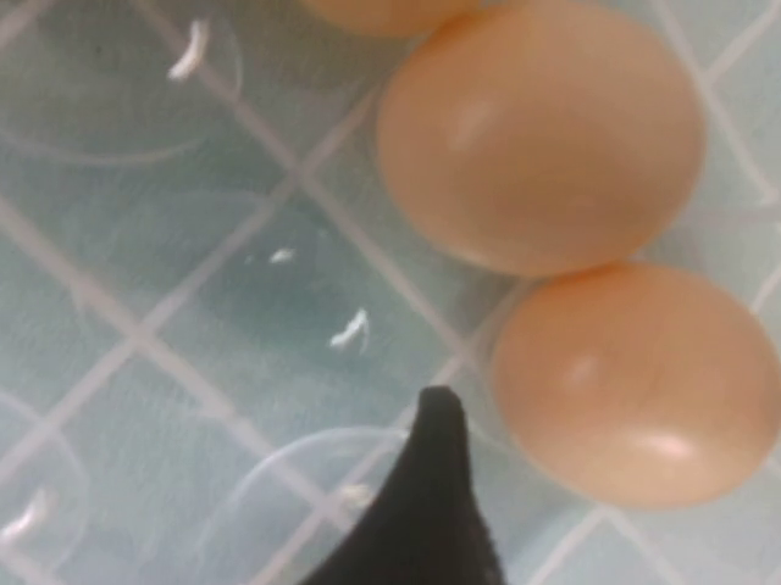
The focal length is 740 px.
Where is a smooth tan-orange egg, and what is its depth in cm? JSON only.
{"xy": [541, 128], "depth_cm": 11.1}
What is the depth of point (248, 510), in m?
0.14
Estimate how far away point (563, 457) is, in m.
0.12
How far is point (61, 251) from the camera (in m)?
0.13
